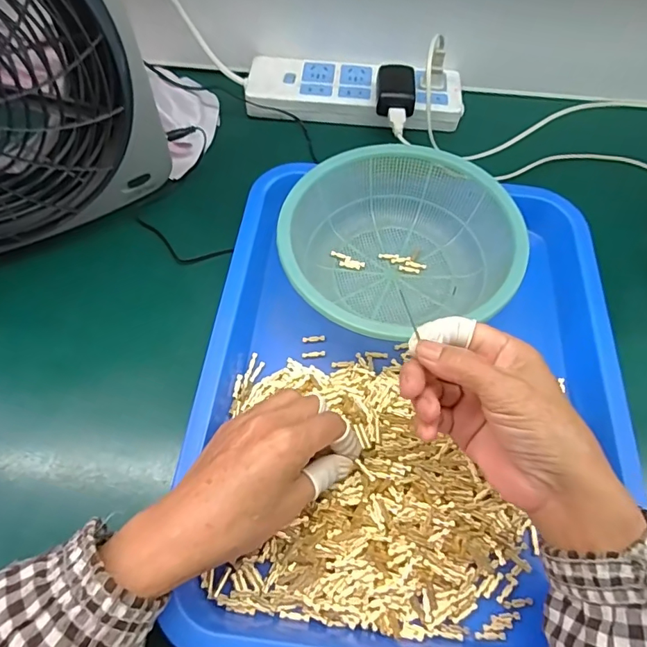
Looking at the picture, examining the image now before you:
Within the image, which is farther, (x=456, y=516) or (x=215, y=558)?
(x=456, y=516)

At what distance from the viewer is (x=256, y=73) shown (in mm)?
520

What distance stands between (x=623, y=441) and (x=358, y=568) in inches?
7.82

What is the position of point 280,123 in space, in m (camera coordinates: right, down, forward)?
(-0.048, -0.226, 0.526)

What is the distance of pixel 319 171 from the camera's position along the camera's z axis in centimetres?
39.3

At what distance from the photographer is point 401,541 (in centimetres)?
29.6

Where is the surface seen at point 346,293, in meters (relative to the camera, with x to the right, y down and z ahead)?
(0.020, -0.026, 0.403)

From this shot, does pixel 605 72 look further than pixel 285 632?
Yes

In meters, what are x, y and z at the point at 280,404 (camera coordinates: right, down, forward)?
(-0.028, 0.052, 0.298)

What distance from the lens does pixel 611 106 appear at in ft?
1.842

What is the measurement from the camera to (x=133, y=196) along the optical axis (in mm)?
448

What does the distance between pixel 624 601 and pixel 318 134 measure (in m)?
0.477

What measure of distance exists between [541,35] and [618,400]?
0.695 metres

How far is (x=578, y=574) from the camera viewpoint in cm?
23.0

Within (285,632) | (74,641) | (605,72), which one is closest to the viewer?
(74,641)

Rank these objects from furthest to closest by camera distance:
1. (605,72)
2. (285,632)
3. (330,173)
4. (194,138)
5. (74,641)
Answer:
(605,72)
(194,138)
(330,173)
(285,632)
(74,641)

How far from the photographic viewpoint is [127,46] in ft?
1.122

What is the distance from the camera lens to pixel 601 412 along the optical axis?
33.7 cm

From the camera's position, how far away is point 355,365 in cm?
36.8

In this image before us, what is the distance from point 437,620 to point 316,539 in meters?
0.087

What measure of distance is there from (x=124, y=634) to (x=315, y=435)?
0.440 ft

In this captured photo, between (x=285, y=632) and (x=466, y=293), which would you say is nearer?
(x=285, y=632)

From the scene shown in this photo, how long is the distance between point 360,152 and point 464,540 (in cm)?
31.5
